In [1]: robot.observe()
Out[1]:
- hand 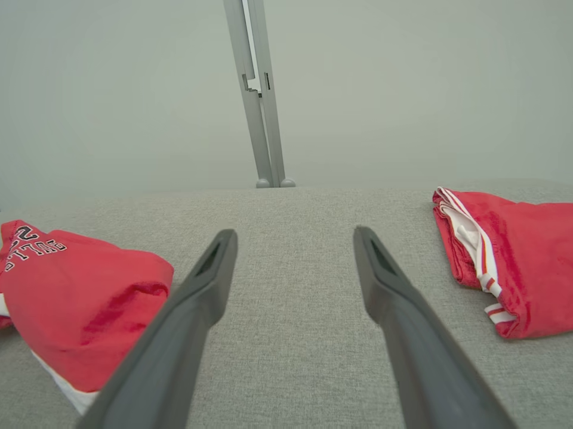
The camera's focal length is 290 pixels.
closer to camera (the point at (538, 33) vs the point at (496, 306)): The point at (496, 306)
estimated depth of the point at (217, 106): 28.0 inches
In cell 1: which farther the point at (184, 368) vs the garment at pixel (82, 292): The garment at pixel (82, 292)
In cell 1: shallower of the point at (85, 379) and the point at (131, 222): The point at (85, 379)
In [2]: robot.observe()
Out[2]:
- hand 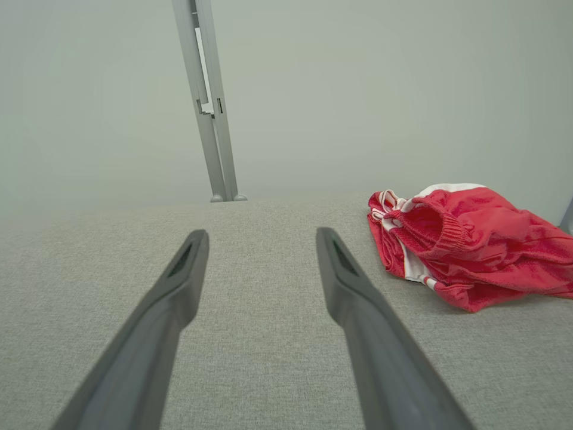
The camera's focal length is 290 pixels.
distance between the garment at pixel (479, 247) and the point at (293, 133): 21.6 inches
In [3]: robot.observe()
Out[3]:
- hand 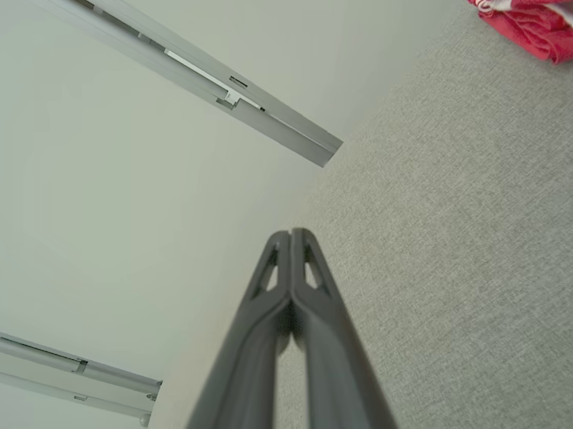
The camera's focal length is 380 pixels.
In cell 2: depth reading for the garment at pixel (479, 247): 10.5 inches
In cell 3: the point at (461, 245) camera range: 8.9 inches
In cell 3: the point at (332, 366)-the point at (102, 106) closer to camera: The point at (332, 366)
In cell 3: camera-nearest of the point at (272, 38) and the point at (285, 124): The point at (272, 38)
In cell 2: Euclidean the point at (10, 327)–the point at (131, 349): 14.1 inches
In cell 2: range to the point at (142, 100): 27.6 inches
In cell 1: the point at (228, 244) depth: 4.0 inches
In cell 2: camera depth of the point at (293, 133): 29.2 inches
